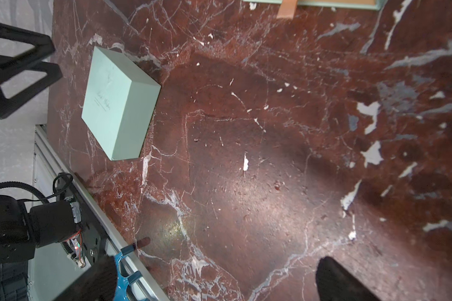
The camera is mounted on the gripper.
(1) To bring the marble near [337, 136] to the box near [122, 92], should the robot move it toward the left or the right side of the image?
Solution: left
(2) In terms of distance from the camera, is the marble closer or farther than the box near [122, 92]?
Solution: closer
